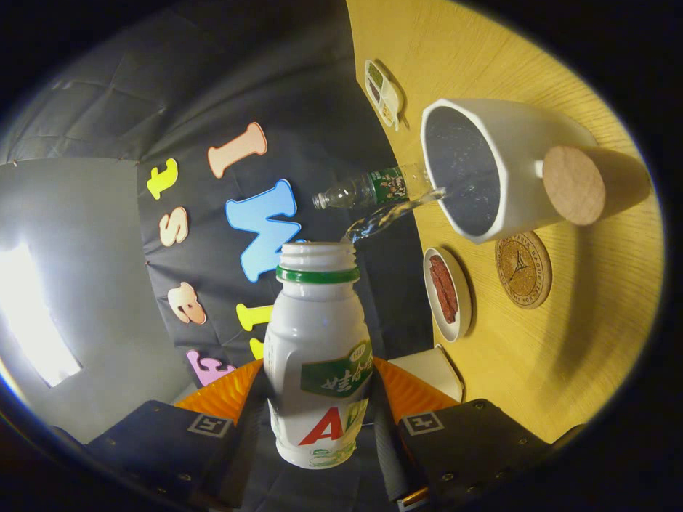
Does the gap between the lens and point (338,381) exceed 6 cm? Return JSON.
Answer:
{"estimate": true}
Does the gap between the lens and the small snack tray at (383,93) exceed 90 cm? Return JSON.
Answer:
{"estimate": false}
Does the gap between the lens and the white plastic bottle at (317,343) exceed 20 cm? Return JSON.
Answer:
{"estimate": false}
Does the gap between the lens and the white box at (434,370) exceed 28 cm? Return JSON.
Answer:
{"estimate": true}
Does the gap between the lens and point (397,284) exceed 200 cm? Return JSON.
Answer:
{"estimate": false}
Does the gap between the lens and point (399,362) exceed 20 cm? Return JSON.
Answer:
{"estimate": true}
